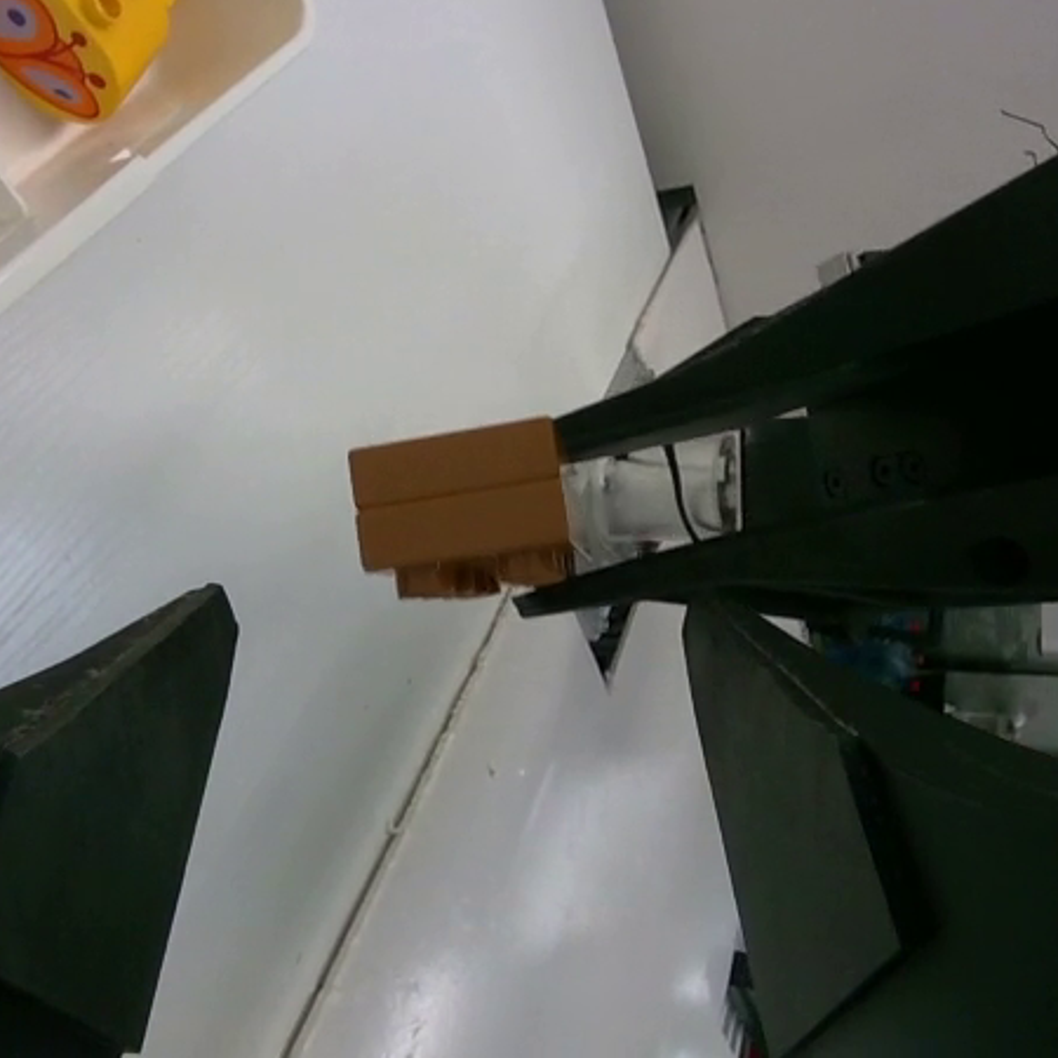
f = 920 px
The longest side of the brown lego brick seen at (511, 452) is approximately 31 millimetres.
The camera depth at the brown lego brick seen at (511, 452) is 135 millimetres.
